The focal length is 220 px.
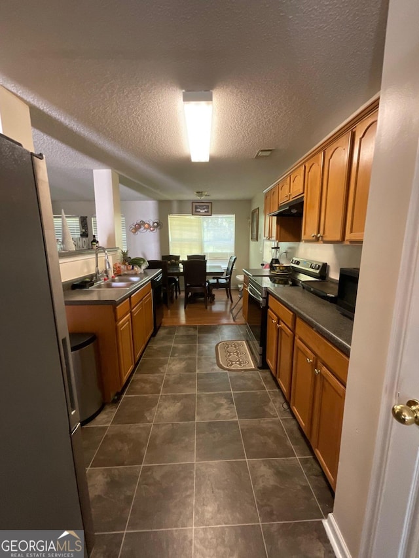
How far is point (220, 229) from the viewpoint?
5984 millimetres

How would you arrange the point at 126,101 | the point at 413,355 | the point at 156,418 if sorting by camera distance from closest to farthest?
the point at 413,355
the point at 126,101
the point at 156,418

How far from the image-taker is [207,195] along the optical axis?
4.95m

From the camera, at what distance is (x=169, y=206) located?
5727mm

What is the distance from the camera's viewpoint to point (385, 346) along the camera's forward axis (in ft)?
2.44

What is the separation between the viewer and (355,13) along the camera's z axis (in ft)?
2.88

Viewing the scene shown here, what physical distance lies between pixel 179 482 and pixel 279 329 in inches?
50.9

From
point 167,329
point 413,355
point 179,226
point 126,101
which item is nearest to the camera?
point 413,355

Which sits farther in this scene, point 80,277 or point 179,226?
point 179,226

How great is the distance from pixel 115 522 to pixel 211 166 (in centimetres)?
329

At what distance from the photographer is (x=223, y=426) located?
67.2 inches

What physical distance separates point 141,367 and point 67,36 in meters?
2.59

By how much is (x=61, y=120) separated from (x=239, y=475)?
9.31ft

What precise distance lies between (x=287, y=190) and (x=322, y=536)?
2.94 metres

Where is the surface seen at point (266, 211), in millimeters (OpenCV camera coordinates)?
(971, -1156, 3781)

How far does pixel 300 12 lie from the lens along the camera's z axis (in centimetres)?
88

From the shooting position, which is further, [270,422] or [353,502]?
[270,422]

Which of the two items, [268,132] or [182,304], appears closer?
[268,132]

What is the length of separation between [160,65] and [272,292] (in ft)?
5.92

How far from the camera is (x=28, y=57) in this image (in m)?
1.12

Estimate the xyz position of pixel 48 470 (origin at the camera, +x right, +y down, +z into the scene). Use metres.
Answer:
(-0.57, 0.68, 0.78)

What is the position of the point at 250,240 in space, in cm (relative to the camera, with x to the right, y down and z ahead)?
(109, -103, 587)

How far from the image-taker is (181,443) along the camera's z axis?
5.12 feet
